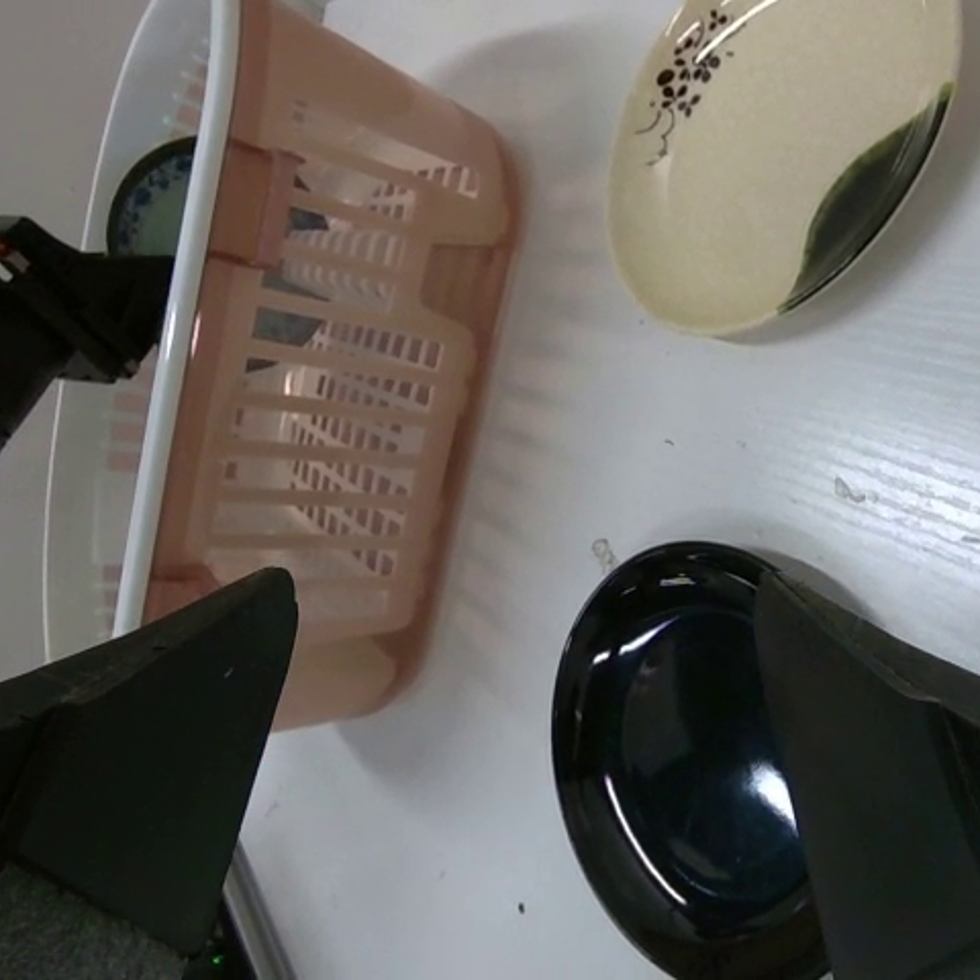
Q1. How far am I from the cream plate at (791, 154), measured at the fingertips? Measure in centimetres.
A1. 21.8 centimeters.

Q2. How far am I from the black plate at (699, 776), measured at the fingertips? Measure in centimetres.
A2. 17.0 centimeters.

